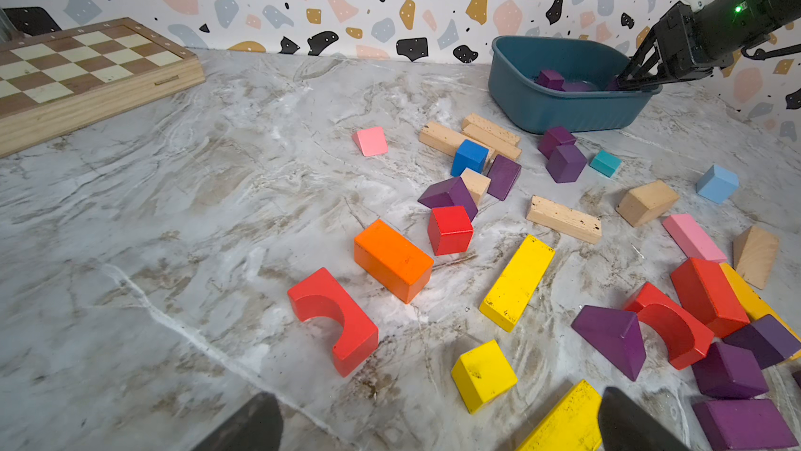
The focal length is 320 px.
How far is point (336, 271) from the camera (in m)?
0.25
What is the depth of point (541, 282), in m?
0.28
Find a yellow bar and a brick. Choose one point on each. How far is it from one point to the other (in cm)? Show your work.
Yellow bar: at (513, 290), depth ~ 25.0 cm
Brick: at (393, 260), depth ~ 23.0 cm
Difference across the image ~ 9.4 cm
Depth difference = 25.0 - 23.0 = 2.0 cm
Straight-line distance = sqrt(difference across the image**2 + depth difference**2) = sqrt(9.4**2 + 2.0**2) = 9.6 cm
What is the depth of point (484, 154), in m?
0.34
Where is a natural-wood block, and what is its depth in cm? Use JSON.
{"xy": [756, 246], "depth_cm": 34.2}
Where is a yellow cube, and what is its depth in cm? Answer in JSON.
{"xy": [484, 377], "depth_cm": 19.1}
